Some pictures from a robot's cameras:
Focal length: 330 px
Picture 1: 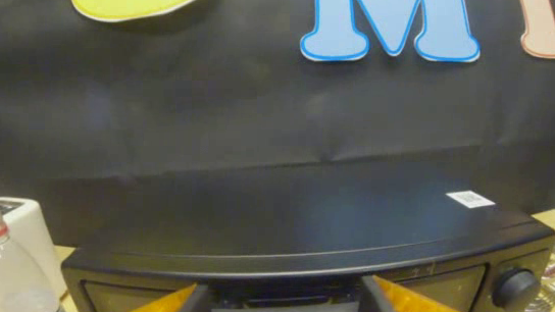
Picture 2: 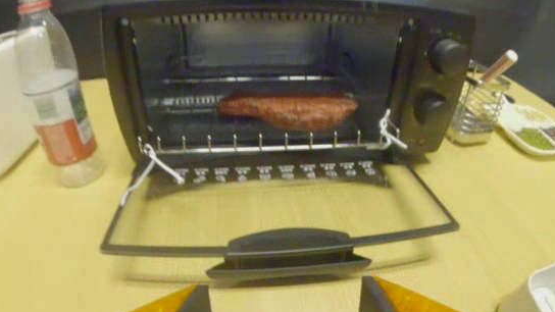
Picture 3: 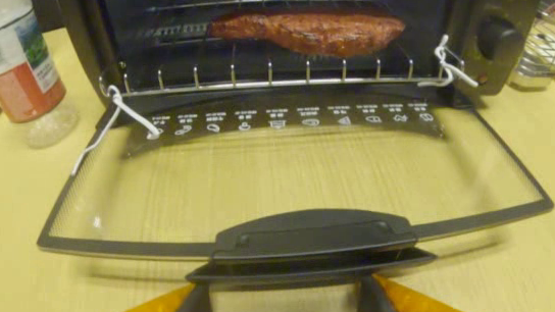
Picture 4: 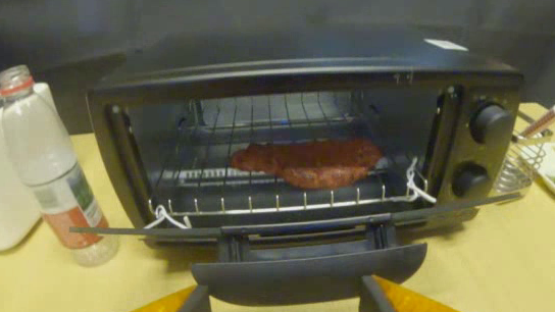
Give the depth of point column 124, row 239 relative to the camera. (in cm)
31.2
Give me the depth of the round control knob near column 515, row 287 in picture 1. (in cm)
16.8
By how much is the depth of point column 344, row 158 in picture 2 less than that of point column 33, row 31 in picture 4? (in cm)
10.6
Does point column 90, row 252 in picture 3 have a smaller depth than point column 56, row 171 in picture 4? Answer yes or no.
Yes.
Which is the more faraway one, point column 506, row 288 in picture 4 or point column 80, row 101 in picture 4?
point column 80, row 101 in picture 4
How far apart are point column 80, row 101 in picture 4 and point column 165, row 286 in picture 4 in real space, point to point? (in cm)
49.0
